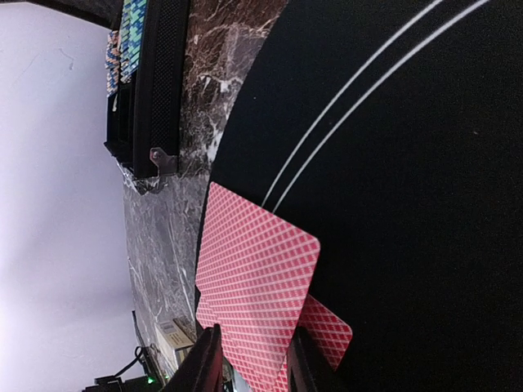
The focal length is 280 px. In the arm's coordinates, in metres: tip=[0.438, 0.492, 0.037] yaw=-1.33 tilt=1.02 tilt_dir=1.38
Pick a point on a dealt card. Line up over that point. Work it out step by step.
Dealt card: pixel (257, 261)
Going straight down, the gripper lands at: (271, 332)
Gap right in the picture ≈ -0.011 m
Gap up in the picture ≈ 0.025 m
Picture right, in the arm's axes = (cos(yaw), sin(yaw)) = (cos(-1.33), sin(-1.33)) = (0.238, -0.971)
Picture up, in the arm's axes = (-sin(yaw), cos(yaw)) = (0.971, 0.238)
Move = gap right × picture right + gap up × picture up = -0.011 × (0.238, -0.971) + 0.025 × (0.971, 0.238) = (0.022, 0.017) m
Target = tip + move = (0.438, 0.492) + (0.022, 0.017) = (0.460, 0.509) m
Length of the move = √(0.022² + 0.017²) = 0.028 m
Lined up to begin with (within 0.02 m)? 0.028 ≥ 0.02, so no
